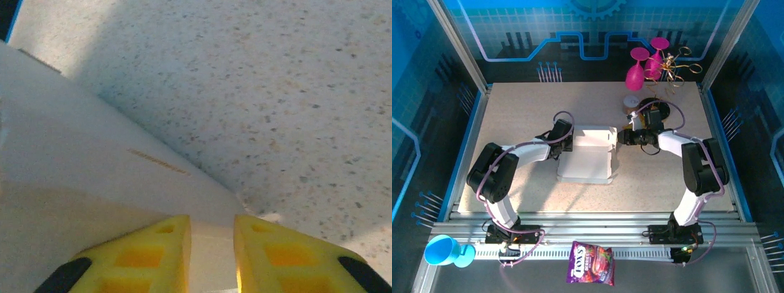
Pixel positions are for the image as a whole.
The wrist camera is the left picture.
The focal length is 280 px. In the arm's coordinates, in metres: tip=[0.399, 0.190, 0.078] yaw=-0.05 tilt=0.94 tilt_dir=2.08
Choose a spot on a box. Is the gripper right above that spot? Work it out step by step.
Box: at (85, 165)
Where the gripper would land: (288, 221)
Error right in the picture ≈ -0.014 m
Error up in the picture ≈ 0.018 m
Picture right, in the arm's axes = (cos(yaw), sin(yaw)) = (cos(-0.05), sin(-0.05)) = (0.999, -0.050)
Picture up, in the arm's axes = (-sin(yaw), cos(yaw)) = (0.050, 0.999)
Move = error right × picture right + error up × picture up = -0.014 × (0.999, -0.050) + 0.018 × (0.050, 0.999) = (-0.013, 0.019) m
Target = tip + move = (0.399, 0.190) + (-0.013, 0.019) = (0.386, 0.209) m
Distance to move = √((-0.013)² + 0.019²) = 0.023 m
Lined up (within 0.02 m)? 0.023 ≥ 0.02, so no
